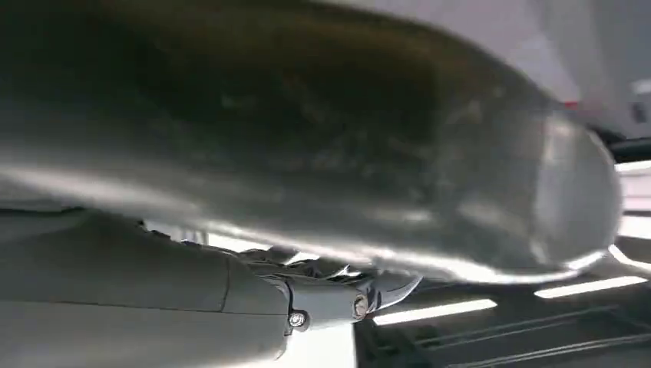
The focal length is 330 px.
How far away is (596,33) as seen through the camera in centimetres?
76.9

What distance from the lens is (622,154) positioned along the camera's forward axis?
0.779 m

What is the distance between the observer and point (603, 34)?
767mm

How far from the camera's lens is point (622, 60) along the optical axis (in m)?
0.768

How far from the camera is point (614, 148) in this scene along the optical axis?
0.784m

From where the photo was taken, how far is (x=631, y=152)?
0.778m
